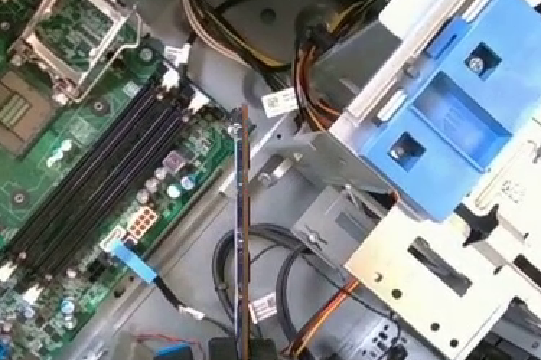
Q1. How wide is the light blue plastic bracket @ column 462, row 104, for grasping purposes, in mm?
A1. The true width of the light blue plastic bracket @ column 462, row 104 is 42 millimetres.

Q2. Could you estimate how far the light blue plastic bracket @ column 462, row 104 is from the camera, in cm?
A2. The camera is separated from the light blue plastic bracket @ column 462, row 104 by 21.3 centimetres.

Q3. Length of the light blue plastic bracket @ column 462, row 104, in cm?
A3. The overall length of the light blue plastic bracket @ column 462, row 104 works out to 8.3 centimetres.

